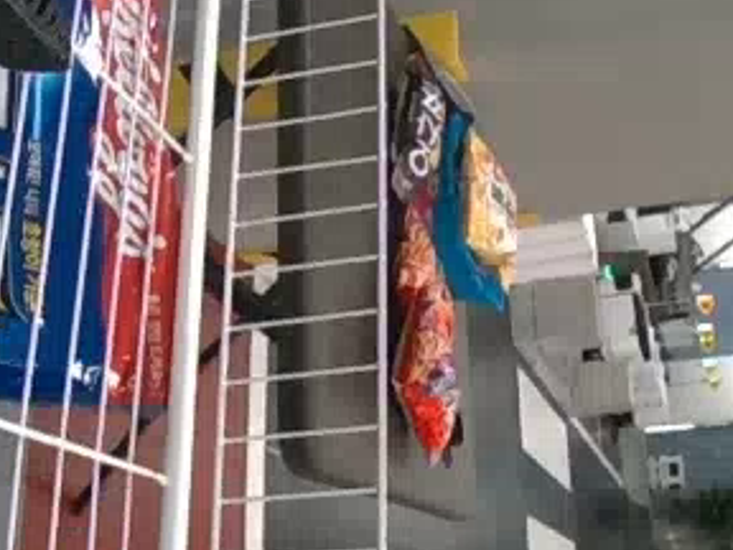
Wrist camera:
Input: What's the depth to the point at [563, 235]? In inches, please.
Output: Roughly 101.3 in from the viewpoint.
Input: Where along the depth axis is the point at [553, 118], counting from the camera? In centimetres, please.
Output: The point at [553, 118] sits about 195.8 cm away.
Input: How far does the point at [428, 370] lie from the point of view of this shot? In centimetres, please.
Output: 129.2 cm.
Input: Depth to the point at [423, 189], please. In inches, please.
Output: It's roughly 58.4 in from the lens.
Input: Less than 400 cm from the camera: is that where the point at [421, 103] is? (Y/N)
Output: Y
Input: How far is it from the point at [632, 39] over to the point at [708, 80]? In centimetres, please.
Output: I'd say 20.6 cm.
